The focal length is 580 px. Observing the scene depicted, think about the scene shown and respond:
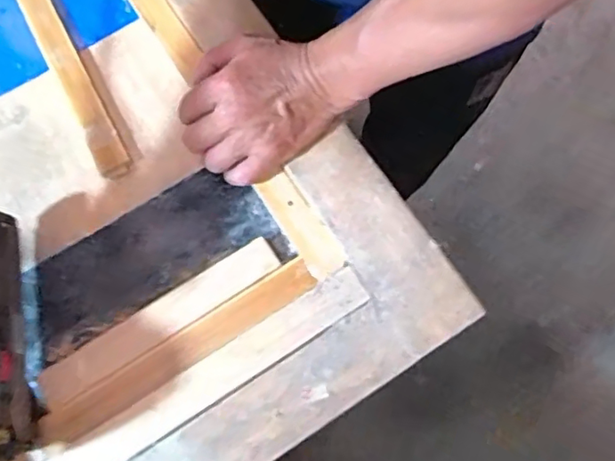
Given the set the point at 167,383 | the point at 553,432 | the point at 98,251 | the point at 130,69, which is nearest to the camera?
the point at 167,383

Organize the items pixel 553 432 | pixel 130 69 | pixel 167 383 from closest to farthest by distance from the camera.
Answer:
pixel 167 383
pixel 130 69
pixel 553 432

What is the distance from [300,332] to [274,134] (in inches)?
6.18

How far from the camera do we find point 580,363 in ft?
4.164

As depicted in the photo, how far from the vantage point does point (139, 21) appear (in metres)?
0.542

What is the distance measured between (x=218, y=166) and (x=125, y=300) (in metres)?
0.133

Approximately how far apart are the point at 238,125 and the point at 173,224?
10.7cm

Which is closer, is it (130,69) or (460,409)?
(130,69)

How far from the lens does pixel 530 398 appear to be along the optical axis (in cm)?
126.0

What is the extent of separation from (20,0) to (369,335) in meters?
0.453

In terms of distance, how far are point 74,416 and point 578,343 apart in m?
1.142

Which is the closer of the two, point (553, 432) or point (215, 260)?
point (215, 260)

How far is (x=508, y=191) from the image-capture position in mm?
1339

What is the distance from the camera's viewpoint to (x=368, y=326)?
0.450m

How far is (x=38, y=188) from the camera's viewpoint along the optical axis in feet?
1.654

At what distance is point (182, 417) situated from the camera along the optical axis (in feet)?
1.417

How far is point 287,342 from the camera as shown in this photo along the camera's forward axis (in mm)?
448

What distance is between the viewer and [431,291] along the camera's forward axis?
0.457 meters

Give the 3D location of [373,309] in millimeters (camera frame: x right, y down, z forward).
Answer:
(51, 61, 454)

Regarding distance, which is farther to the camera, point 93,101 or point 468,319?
point 93,101

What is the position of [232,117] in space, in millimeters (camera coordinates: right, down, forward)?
(-59, -89, 452)

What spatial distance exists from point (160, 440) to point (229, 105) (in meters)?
0.259

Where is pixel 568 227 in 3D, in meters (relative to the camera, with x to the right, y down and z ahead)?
(0.594, -0.008, 1.344)
